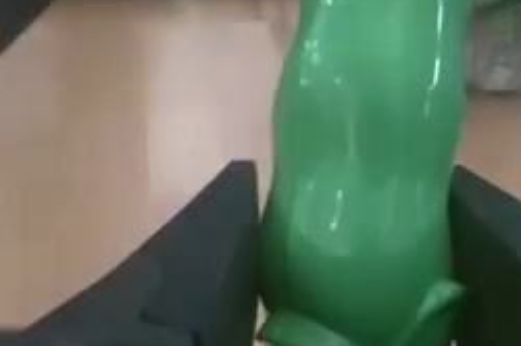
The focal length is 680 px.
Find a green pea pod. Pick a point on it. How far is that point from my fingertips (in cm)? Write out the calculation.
Where the fingertips would meet: at (346, 207), depth ≈ 10.9 cm
Green pea pod: at (369, 140), depth ≈ 9.5 cm
Forward = object depth - fingertip depth = 9.5 - 10.9 = -1.4 cm
Right of the fingertips ≈ 0.2 cm
Down from the fingertips ≈ -1.2 cm
Total distance = sqrt(forward^2 + right^2 + down^2) = sqrt((-1.4)^2 + 0.2^2 + (-1.2)^2) = 1.9 cm
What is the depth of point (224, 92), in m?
0.449
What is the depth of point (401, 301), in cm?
9.2
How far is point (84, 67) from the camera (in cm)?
45.1
